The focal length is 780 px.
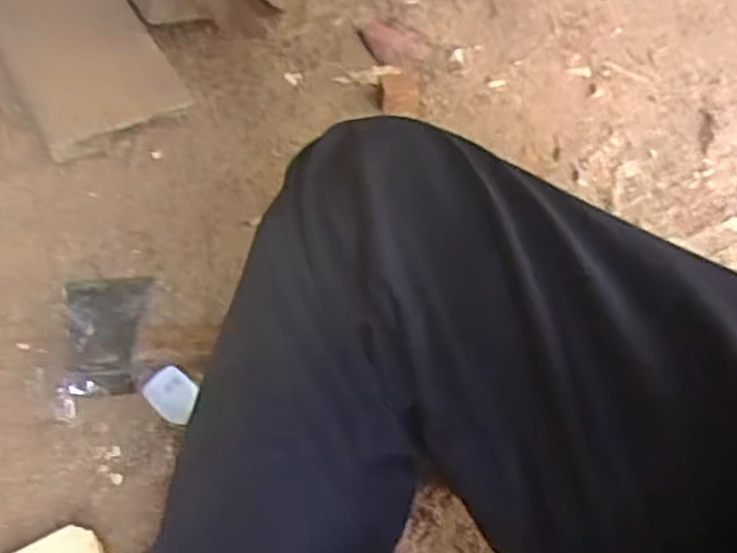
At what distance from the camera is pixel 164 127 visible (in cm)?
80.2

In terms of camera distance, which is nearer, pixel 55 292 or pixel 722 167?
pixel 55 292

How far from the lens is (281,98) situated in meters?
0.877

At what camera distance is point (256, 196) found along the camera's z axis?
2.604ft

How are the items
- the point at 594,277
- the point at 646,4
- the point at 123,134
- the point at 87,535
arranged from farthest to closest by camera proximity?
the point at 646,4
the point at 123,134
the point at 87,535
the point at 594,277

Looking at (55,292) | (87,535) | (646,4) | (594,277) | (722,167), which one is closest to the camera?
(594,277)

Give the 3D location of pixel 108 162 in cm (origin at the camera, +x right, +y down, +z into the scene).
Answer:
(-26.2, -11.5, 78.8)

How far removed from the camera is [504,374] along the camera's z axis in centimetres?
36.3

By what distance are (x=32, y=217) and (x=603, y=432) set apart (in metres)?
0.579

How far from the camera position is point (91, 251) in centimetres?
73.0

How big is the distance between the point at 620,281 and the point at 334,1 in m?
0.750

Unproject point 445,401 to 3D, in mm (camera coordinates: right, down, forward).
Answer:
(36, 59, 368)

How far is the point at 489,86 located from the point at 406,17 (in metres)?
0.172

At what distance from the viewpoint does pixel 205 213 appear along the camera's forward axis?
764 millimetres

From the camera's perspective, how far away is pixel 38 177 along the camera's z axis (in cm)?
75.4

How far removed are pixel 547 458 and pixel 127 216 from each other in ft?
1.703

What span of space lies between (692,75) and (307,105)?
0.507 metres

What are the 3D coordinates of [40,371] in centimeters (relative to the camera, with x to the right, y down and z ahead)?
(-27.1, 7.9, 64.7)

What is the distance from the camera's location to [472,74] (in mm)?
952

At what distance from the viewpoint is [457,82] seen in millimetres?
933

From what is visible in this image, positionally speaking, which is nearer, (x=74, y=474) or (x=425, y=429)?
(x=425, y=429)

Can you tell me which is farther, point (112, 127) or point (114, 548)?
point (112, 127)

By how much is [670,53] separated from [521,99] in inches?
9.94
